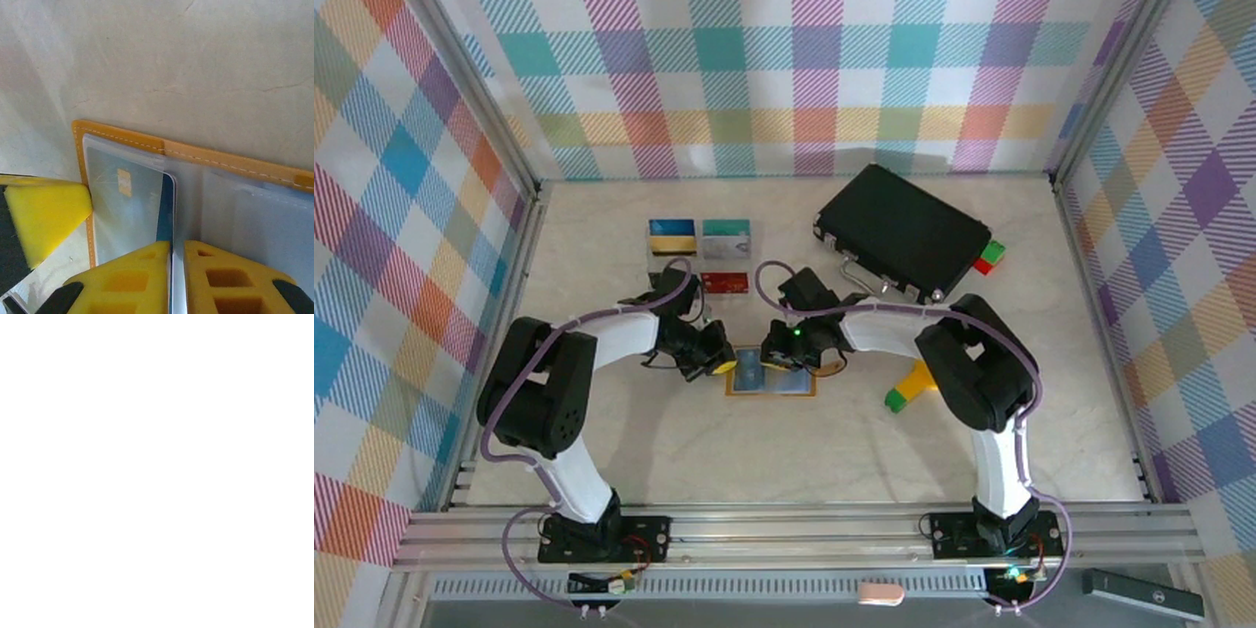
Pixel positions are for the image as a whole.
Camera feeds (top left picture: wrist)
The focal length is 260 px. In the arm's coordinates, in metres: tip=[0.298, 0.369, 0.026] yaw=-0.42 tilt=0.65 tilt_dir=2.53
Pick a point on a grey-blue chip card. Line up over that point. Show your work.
Grey-blue chip card: at (126, 203)
Where the gripper would land: (190, 241)
Gap right in the image ≈ -0.034 m
Gap up in the image ≈ 0.007 m
Image right, in the arm's axes = (cos(yaw), sin(yaw)) = (cos(-0.42), sin(-0.42)) = (0.913, -0.408)
Image up, in the arm's axes = (-sin(yaw), cos(yaw)) = (0.408, 0.913)
Move = gap right × image right + gap up × image up = -0.034 × (0.913, -0.408) + 0.007 × (0.408, 0.913) = (-0.028, 0.020) m
New position = tip + move = (0.298, 0.369) + (-0.028, 0.020) = (0.270, 0.389) m
Length of the move = √((-0.028)² + 0.020²) = 0.034 m
Lined up to begin with (within 0.02 m)? 0.034 ≥ 0.02, so no
